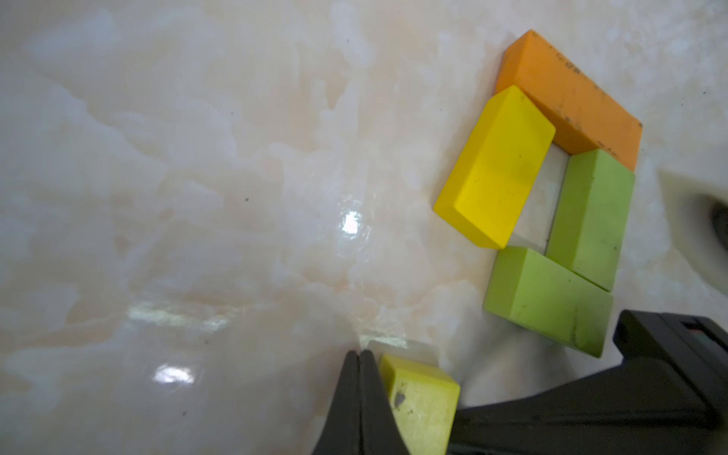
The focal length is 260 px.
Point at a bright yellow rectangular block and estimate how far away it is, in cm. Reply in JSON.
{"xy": [493, 169], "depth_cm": 10.3}
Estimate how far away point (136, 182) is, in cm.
7.9
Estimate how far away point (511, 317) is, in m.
0.103
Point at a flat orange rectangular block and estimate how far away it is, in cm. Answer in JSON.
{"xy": [570, 98], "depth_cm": 11.9}
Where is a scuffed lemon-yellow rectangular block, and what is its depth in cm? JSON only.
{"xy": [419, 401], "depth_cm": 8.6}
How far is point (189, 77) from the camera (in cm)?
8.4
